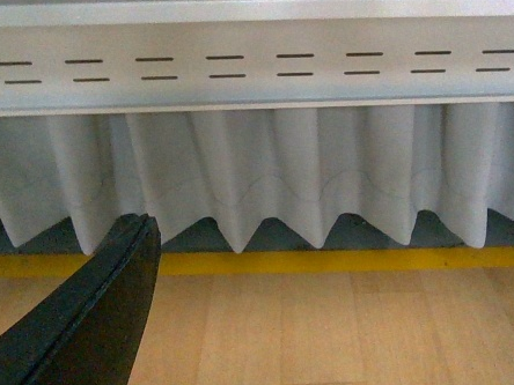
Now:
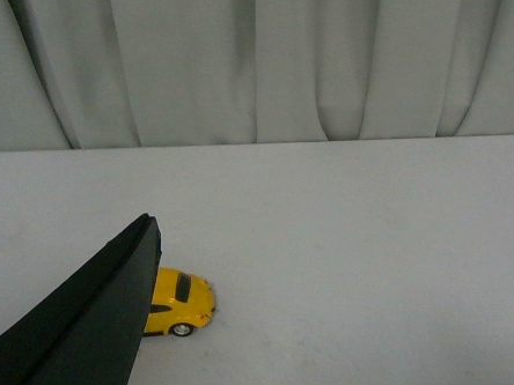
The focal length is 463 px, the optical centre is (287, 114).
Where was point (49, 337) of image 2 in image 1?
on the gripper
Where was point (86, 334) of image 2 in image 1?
on the gripper
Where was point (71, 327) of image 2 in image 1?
on the gripper
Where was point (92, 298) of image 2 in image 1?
on the gripper
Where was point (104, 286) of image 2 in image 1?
on the gripper
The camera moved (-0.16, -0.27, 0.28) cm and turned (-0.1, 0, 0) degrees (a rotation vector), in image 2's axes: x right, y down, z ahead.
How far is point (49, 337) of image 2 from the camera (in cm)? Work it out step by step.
In image 1: it moves with the camera, so can't triangulate
Estimated depth ≈ 6.5 cm
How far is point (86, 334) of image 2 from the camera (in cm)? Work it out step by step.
In image 1: it moves with the camera, so can't triangulate
Estimated depth ≈ 7.1 cm
